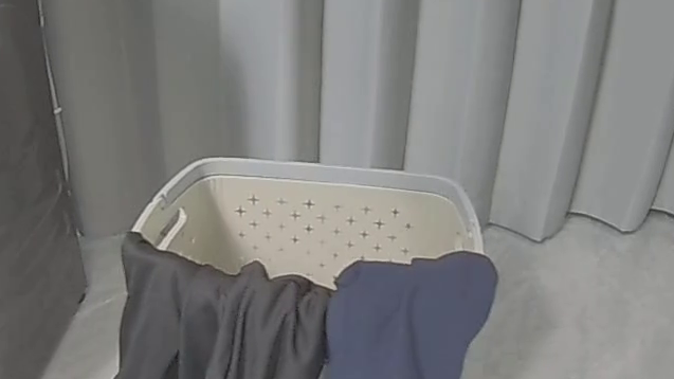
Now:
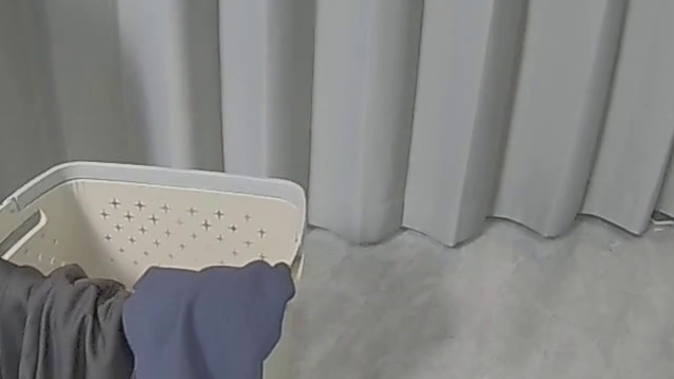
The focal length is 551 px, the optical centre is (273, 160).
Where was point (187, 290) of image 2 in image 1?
[406, 284]
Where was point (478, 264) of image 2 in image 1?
[565, 258]
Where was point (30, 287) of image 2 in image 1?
[219, 286]
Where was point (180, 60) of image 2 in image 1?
[289, 57]
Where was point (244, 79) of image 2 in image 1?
[350, 77]
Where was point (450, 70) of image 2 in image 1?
[545, 70]
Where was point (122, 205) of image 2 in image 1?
[261, 202]
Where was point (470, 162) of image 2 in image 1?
[561, 159]
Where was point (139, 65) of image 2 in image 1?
[240, 61]
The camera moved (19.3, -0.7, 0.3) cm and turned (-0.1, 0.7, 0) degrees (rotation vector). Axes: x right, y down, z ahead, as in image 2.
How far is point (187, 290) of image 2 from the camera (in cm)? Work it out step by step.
In image 1: (406, 284)
Lens distortion: small
With the camera's turn undone = (406, 284) rotated by (0.1, -0.7, 0) degrees = (399, 283)
Parallax in x = 399 − 187 = 212 px
Pixels from centre = 399 − 273 = 126 px
Depth = (focal length × move right − pixels from centre × move ahead) ÷ parallax = (551 × 19.3 − 126 × 0.3) ÷ 212 = (10634.3 − 37.8) ÷ 212 = 10596.5 ÷ 212 = 50.0 cm
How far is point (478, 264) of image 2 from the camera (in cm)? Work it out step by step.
In image 1: (565, 258)
Lens distortion: too large to triangulate
Depth by eye ≈ 114.0 cm
